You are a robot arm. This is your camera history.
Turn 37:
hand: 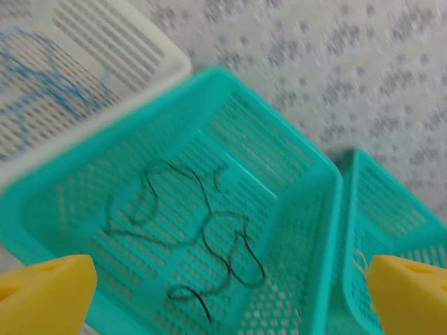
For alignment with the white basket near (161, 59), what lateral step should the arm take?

Left by 3.7 in.

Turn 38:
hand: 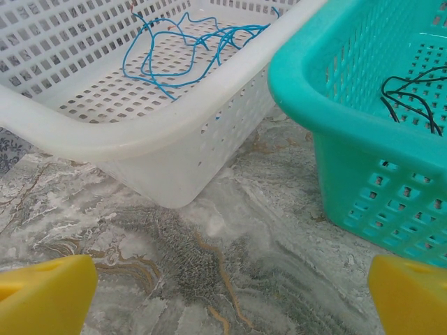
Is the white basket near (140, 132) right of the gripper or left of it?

Left.

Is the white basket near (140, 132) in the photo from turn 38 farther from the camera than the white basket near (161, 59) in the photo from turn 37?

No.

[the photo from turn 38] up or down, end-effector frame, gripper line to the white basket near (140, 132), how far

Up by 1.8 in.

